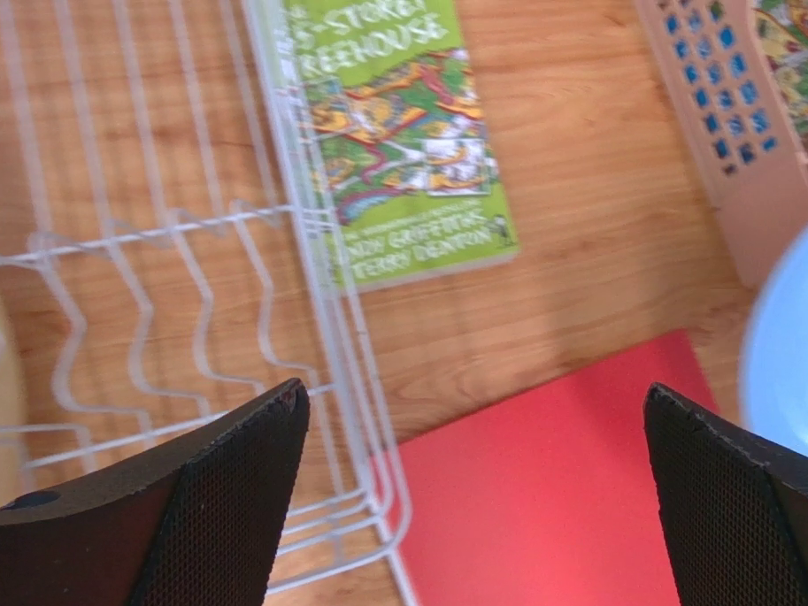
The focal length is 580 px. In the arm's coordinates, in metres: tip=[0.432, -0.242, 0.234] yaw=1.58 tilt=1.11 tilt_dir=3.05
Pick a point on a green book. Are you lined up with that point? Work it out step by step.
Green book: at (402, 133)
Where the gripper would land if lowered vertically: (401, 431)
Offset right in the image: about -0.011 m
Offset up in the image: about 0.184 m
Image right, in the arm's axes = (cos(yaw), sin(yaw)) = (cos(1.58), sin(1.58)) = (-0.009, 1.000)
Image up, in the arm's axes = (-sin(yaw), cos(yaw)) = (-1.000, -0.009)
Move = offset right * image right + offset up * image up = -0.011 * (-0.009, 1.000) + 0.184 * (-1.000, -0.009) = (-0.184, -0.013) m
Target = tip + move = (0.432, -0.242) + (-0.184, -0.013) = (0.248, -0.255) m
Length of the move = sqrt((-0.184)^2 + (-0.013)^2) = 0.184 m
Lined up (within 0.02 m)? 0.184 >= 0.02, so no
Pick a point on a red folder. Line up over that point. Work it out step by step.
Red folder: at (542, 517)
Where the gripper would land if lowered vertically: (401, 431)
Offset right in the image: about 0.090 m
Offset up in the image: about -0.052 m
Image right, in the arm's axes = (cos(yaw), sin(yaw)) = (cos(1.58), sin(1.58)) = (-0.009, 1.000)
Image up, in the arm's axes = (-sin(yaw), cos(yaw)) = (-1.000, -0.009)
Move = offset right * image right + offset up * image up = 0.090 * (-0.009, 1.000) + (-0.052) * (-1.000, -0.009) = (0.051, 0.090) m
Target = tip + move = (0.432, -0.242) + (0.051, 0.090) = (0.483, -0.152) m
Length of the move = sqrt(0.051^2 + 0.090^2) = 0.103 m
Lined up before moving (within 0.02 m)? 0.103 >= 0.02, so no
